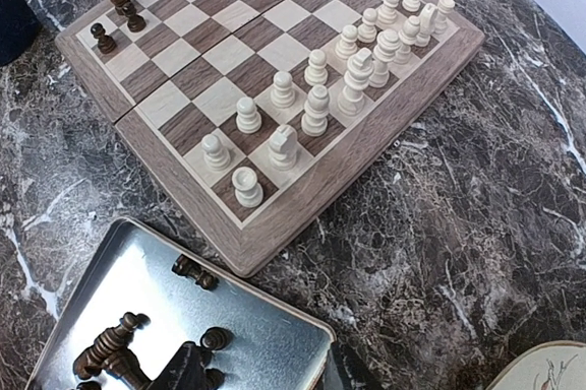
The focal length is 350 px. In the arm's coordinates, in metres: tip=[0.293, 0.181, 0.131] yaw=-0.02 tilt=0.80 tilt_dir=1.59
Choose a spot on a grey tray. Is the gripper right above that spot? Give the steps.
Grey tray: at (271, 364)
Spot straight below the gripper: (272, 330)
Offset right in the picture: about -0.001 m
Offset up in the picture: about -0.022 m
Picture right, in the arm's axes = (cos(yaw), sin(yaw)) = (cos(-0.02), sin(-0.02)) = (1.000, -0.020)
Picture up, in the arm's axes = (-sin(yaw), cos(yaw)) = (0.020, 1.000)
Move = offset right * picture right + offset up * picture up = -0.001 * (1.000, -0.020) + (-0.022) * (0.020, 1.000) = (-0.001, -0.022) m
New position = tip + move = (0.293, 0.181) + (-0.001, -0.022) = (0.292, 0.159) m
Length of the move = sqrt((-0.001)^2 + (-0.022)^2) = 0.022 m
Lined up (within 0.02 m)? 0.022 >= 0.02, so no
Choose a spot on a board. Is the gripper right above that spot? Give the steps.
Board: at (233, 20)
Spot straight below the gripper: (272, 330)
Offset right in the picture: about -0.029 m
Offset up in the picture: about 0.230 m
Picture right, in the arm's axes = (cos(yaw), sin(yaw)) = (cos(-0.02), sin(-0.02)) = (1.000, -0.020)
Picture up, in the arm's axes = (-sin(yaw), cos(yaw)) = (0.020, 1.000)
Move = offset right * picture right + offset up * picture up = -0.029 * (1.000, -0.020) + 0.230 * (0.020, 1.000) = (-0.024, 0.231) m
New position = tip + move = (0.293, 0.181) + (-0.024, 0.231) = (0.269, 0.412) m
Length of the move = sqrt((-0.024)^2 + 0.231^2) = 0.232 m
Lined up (within 0.02 m)? 0.232 >= 0.02, so no
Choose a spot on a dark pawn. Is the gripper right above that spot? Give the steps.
Dark pawn: at (106, 44)
Spot straight below the gripper: (272, 330)
Offset right in the picture: about -0.135 m
Offset up in the picture: about 0.212 m
Picture right, in the arm's axes = (cos(yaw), sin(yaw)) = (cos(-0.02), sin(-0.02)) = (1.000, -0.020)
Picture up, in the arm's axes = (-sin(yaw), cos(yaw)) = (0.020, 1.000)
Move = offset right * picture right + offset up * picture up = -0.135 * (1.000, -0.020) + 0.212 * (0.020, 1.000) = (-0.131, 0.215) m
New position = tip + move = (0.293, 0.181) + (-0.131, 0.215) = (0.162, 0.396) m
Length of the move = sqrt((-0.131)^2 + 0.215^2) = 0.252 m
Lined up (within 0.02 m)? 0.252 >= 0.02, so no
